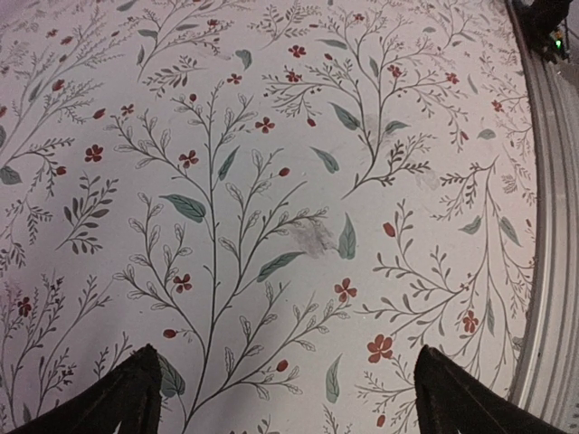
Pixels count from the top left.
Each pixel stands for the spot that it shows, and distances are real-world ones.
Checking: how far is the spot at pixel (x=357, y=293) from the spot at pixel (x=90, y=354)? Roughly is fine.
18 cm
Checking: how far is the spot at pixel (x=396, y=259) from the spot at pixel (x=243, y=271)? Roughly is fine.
10 cm
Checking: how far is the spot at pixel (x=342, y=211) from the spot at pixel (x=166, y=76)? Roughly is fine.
18 cm
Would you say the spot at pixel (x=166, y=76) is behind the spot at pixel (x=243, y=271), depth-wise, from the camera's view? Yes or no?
Yes
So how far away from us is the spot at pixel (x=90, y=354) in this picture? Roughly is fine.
16 cm
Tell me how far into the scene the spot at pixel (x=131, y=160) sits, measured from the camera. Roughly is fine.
20 cm
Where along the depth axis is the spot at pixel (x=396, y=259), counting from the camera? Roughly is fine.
20 cm
